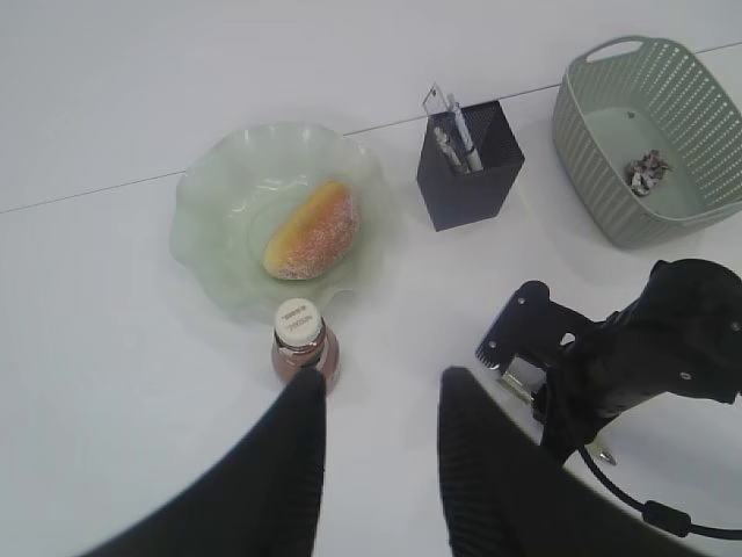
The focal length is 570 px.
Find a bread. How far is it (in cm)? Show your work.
Position in the image: (311, 228)
Edges: (275, 278), (354, 198)
Apparent span = sqrt((354 - 275)**2 + (278 - 198)**2) = 112 px
Actual span ~ 11.1 cm
Distance from the camera = focal length * actual span / apparent span = 570 * 11.1 / 112 = 56.5 cm
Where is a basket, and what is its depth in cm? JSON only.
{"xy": [603, 94], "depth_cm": 66.5}
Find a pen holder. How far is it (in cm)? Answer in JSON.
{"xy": [468, 179], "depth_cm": 52.2}
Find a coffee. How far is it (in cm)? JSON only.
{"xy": [304, 349], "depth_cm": 40.5}
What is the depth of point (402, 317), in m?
0.569
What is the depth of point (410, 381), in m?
0.542
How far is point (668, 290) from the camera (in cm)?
32.6
